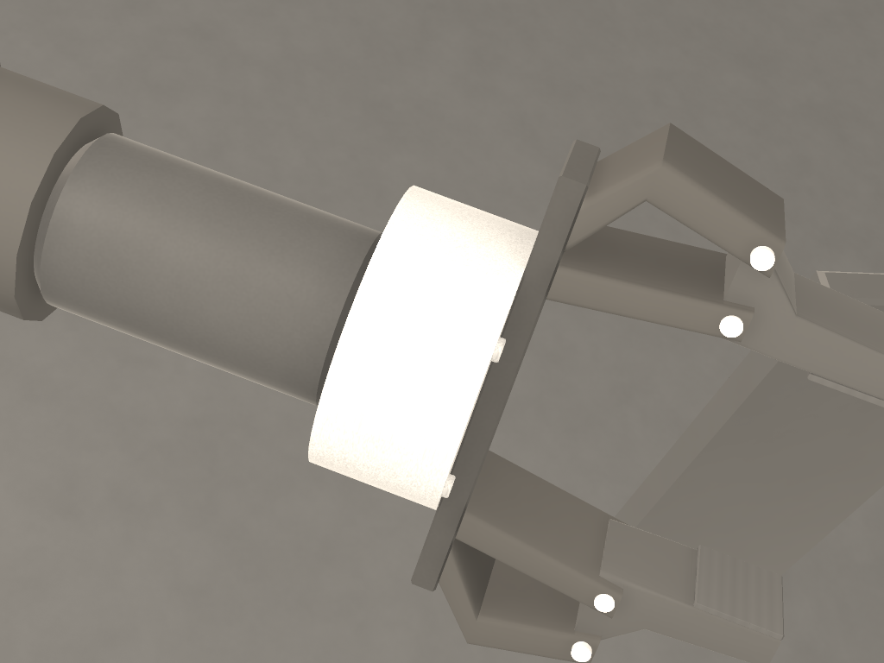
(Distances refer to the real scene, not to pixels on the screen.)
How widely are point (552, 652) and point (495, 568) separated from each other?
2.6 centimetres

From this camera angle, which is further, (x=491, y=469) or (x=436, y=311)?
(x=491, y=469)

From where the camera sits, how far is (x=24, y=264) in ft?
0.922

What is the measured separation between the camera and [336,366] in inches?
10.38

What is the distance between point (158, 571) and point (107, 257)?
1.177m

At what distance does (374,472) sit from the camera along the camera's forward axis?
27.7 cm

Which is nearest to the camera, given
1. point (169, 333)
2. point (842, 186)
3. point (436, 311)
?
point (436, 311)

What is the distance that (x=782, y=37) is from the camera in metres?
2.150

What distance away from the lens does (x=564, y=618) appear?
1.006ft

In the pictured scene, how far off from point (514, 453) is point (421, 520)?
14.9 cm

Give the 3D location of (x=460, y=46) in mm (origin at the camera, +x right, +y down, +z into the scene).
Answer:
(27, -411, 1950)

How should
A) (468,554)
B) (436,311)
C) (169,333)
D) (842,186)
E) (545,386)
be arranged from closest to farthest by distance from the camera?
(436,311), (169,333), (468,554), (545,386), (842,186)

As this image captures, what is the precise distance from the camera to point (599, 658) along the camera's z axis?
147.6 cm

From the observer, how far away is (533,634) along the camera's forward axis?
0.995ft

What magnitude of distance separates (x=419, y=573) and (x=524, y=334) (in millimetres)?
66

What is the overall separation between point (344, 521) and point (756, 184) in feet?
4.099

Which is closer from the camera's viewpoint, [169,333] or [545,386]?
[169,333]

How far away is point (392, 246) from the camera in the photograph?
267 millimetres

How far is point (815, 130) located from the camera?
2047 millimetres

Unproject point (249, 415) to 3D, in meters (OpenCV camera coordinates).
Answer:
(-0.218, 0.095, 1.530)

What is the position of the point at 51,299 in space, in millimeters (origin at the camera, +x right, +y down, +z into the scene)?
(-83, -7, 289)

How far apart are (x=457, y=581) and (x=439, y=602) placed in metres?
1.186

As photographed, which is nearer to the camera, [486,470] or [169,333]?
[169,333]
